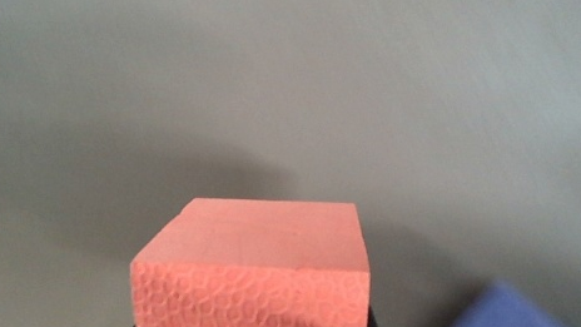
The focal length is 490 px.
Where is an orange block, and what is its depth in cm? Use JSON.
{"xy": [252, 290], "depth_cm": 11.3}
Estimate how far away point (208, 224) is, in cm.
14.1
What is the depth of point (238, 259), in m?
0.117
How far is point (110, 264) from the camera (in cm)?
24.5
